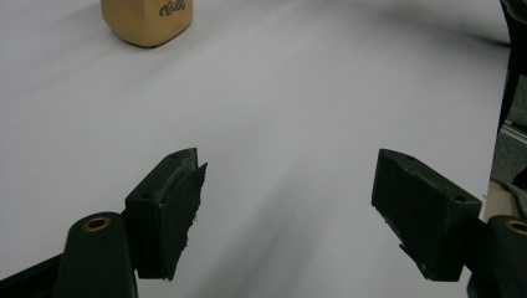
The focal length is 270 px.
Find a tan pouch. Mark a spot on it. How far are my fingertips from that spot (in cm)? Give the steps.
Where the fingertips would meet: at (286, 167), depth ~ 11.4 cm
Tan pouch: at (147, 21), depth ~ 23.3 cm
Ahead = object depth - fingertip depth = 23.3 - 11.4 = 11.9 cm
Right of the fingertips ~ -11.1 cm
Down from the fingertips ~ -11.9 cm
Total distance = sqrt(ahead**2 + right**2 + down**2) = sqrt(11.9**2 + (-11.1)**2 + (-11.9)**2) = 20.2 cm
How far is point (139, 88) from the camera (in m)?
0.230
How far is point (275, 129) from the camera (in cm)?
22.3
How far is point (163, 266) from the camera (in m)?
0.072
